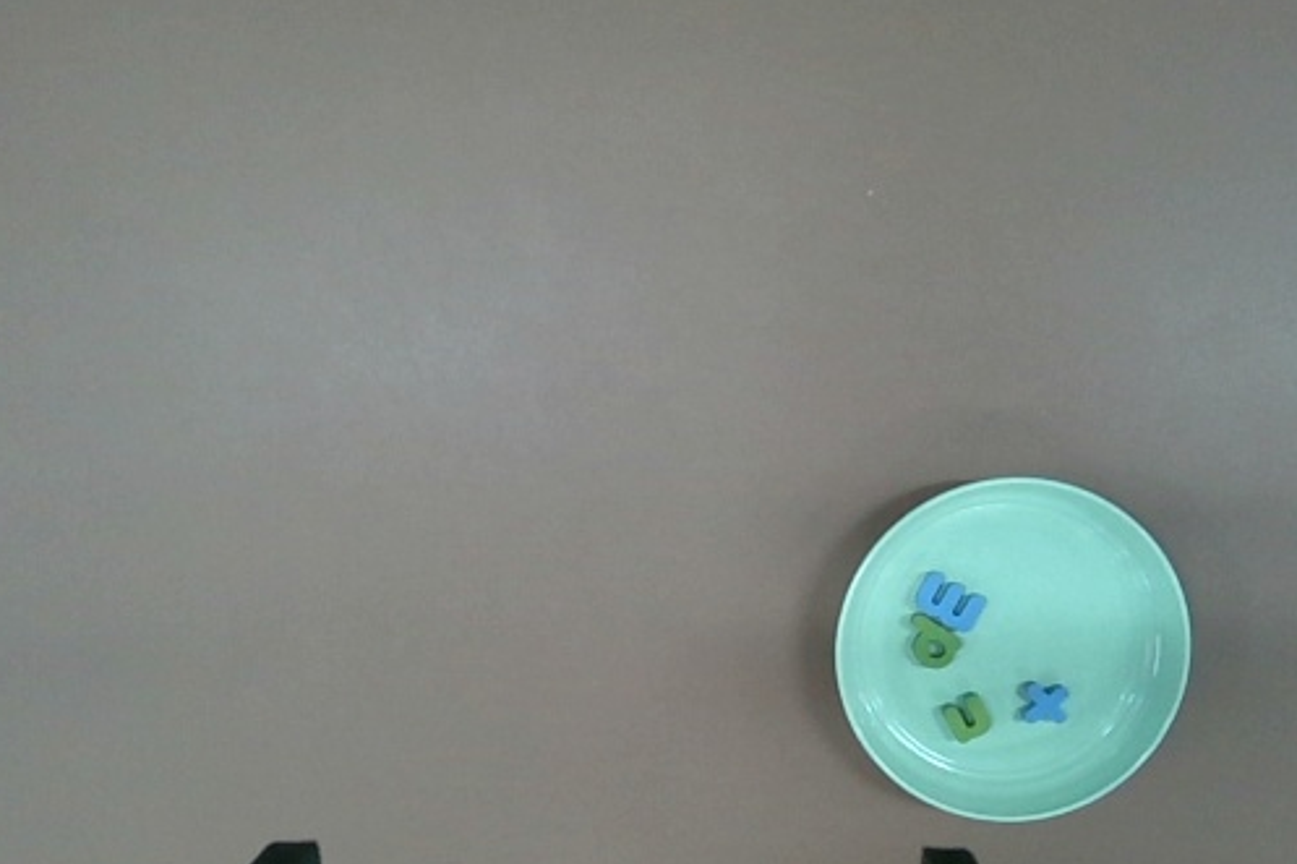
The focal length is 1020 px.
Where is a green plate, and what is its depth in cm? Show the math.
Location: (1133, 570)
Edge pixels: (836, 649), (1191, 649)
Span in the image = 1191 - 836 = 355 px
Real span: about 19.9 cm
Distance from the camera = focal length * real span / span in the image = 1020 * 19.9 / 355 = 57.2 cm
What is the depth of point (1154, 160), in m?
0.56
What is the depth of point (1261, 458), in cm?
57.9
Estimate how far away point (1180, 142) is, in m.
0.56
